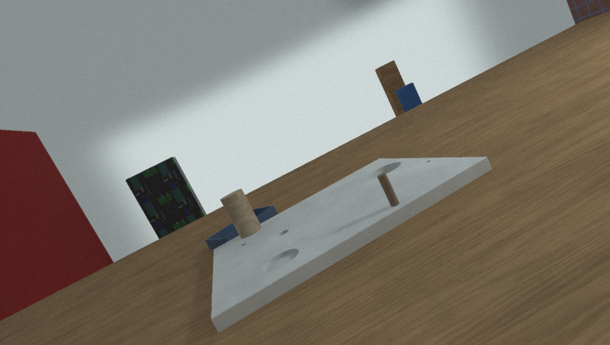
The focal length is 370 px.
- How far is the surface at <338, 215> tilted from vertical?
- About 90 degrees
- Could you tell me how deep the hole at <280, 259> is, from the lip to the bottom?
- About 0.4 cm
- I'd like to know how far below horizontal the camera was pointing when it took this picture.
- About 8 degrees
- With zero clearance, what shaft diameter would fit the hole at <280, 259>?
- About 2.9 cm
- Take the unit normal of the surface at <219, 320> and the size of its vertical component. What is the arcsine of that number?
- About 1 degree
